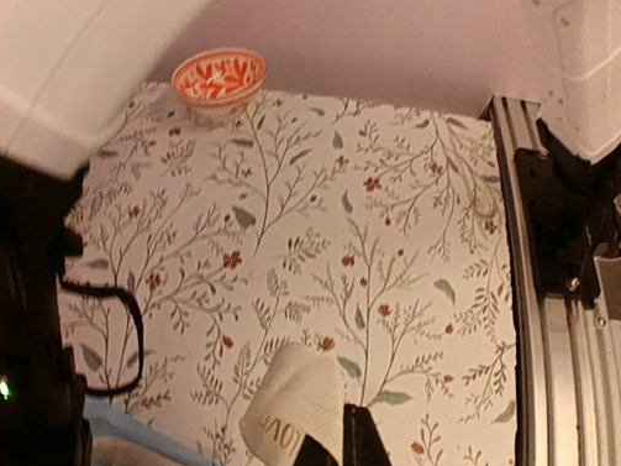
Judge whether point (x=57, y=225) lies more than 86 millimeters away from the camera. Write 1 for yes and 0 for no. 1
Please determine whether point (x=479, y=433) is closer to the camera than point (x=167, y=296). Write 1 for yes and 0 for no. 1
Point (x=0, y=349) is less than 100 millimeters from camera, true? Write 1 for yes and 0 for no. 0
Is point (x=387, y=287) less than 200 millimeters away from where the picture was taken? Write 1 for yes and 0 for no. 0
Please identify which of point (x=532, y=365) and point (x=353, y=152) is nearest the camera. Point (x=532, y=365).
